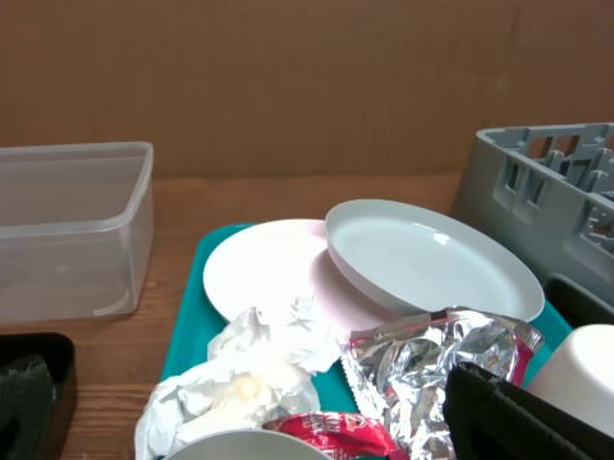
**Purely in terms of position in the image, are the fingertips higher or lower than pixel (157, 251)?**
lower

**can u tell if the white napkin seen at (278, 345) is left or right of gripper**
right

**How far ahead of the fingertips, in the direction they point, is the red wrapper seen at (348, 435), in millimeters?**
91

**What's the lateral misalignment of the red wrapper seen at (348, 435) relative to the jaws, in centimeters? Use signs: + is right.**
5.7

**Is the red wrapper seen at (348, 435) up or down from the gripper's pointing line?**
down

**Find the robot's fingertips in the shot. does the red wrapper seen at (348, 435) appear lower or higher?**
lower

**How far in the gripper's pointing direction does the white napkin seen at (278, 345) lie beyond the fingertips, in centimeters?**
12.1

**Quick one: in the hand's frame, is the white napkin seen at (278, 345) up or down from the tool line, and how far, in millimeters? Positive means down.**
98

